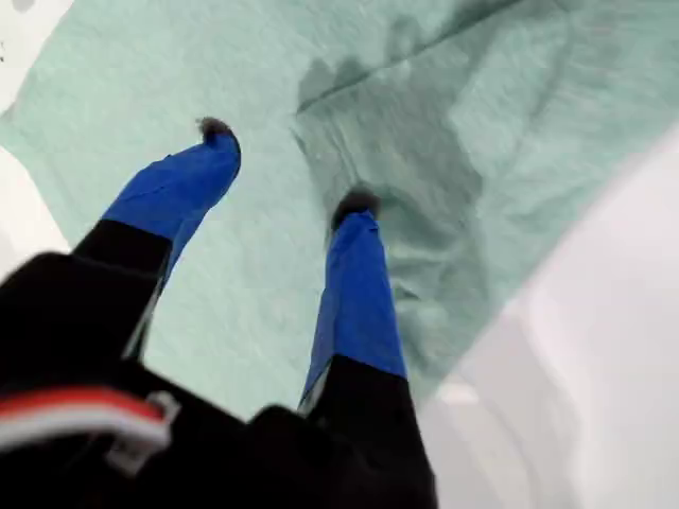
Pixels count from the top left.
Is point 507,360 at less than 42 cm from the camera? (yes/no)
yes
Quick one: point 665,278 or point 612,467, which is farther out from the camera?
point 612,467
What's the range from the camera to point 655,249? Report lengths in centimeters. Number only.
20.4
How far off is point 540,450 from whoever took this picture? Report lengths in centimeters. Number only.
26.3
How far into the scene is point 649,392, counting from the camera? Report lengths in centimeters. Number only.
22.4
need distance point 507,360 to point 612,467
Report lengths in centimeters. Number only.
6.6
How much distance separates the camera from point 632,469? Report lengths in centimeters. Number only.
23.9
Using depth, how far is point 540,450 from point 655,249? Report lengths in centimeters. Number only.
11.8
